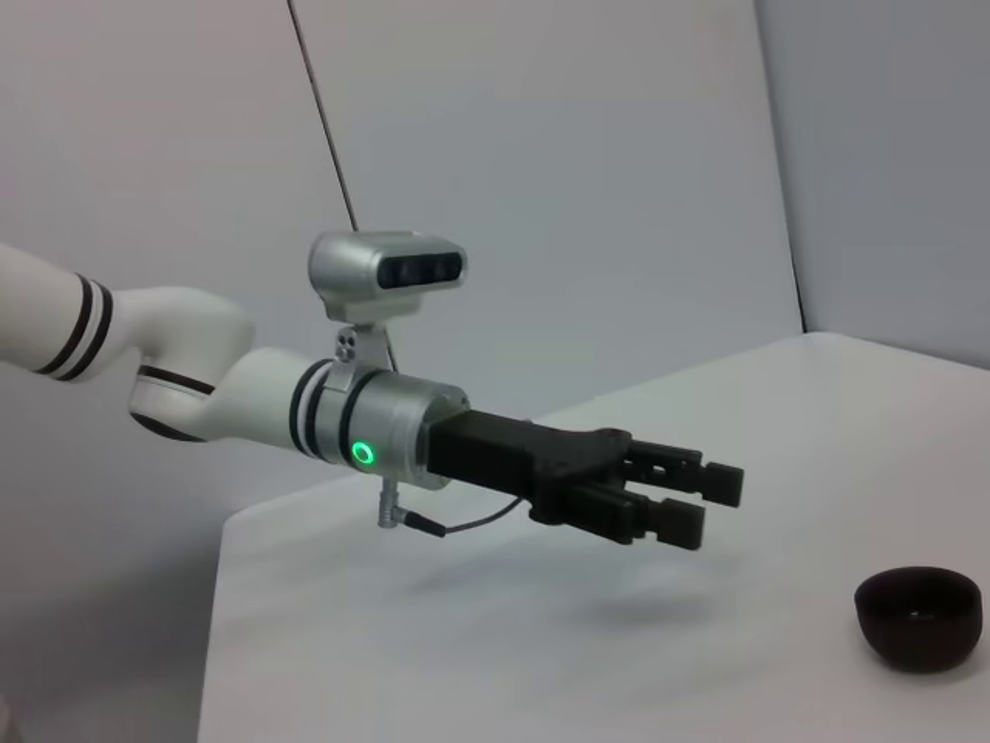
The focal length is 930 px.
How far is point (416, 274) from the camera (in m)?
0.499
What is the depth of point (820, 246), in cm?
87.4
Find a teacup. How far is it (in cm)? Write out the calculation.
Location: (921, 618)
Opposite edges: (918, 567), (918, 674)
Apparent size = 674 - 567 = 107 px
Real size ≈ 4.9 cm
Distance = focal length · real size / apparent size = 930 · 4.9 / 107 = 42.6 cm
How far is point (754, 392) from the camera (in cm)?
80.1
